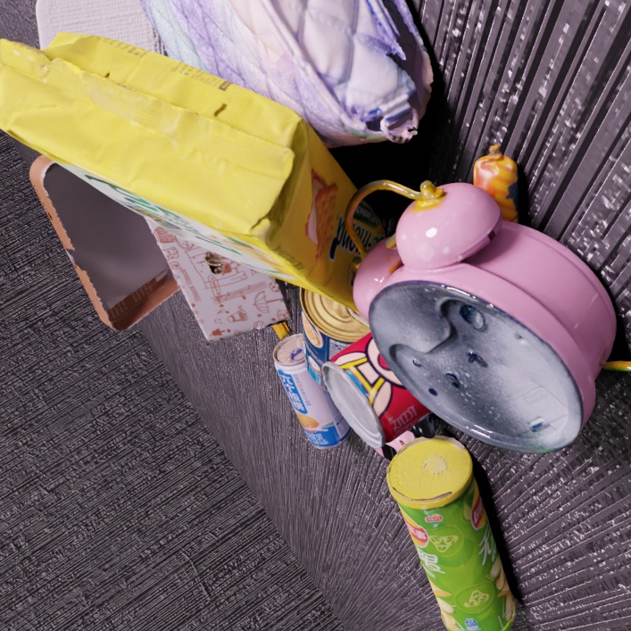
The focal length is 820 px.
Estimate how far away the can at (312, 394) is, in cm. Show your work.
Endpoints: (280, 340), (334, 447)
True size ~ 13.3 cm
Apparent size = sqrt((334 - 280)**2 + (447 - 340)**2) = 120 px
Distance from the camera = focal length * true size / apparent size = 820 * 13.3 / 120 = 90.9 cm
